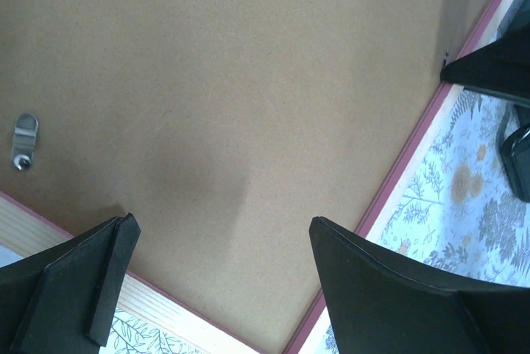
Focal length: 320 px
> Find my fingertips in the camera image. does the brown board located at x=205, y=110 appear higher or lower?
higher
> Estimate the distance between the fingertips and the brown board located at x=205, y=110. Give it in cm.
6.1
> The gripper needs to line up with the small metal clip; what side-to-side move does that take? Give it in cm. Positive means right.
-8.2
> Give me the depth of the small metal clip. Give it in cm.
13.1
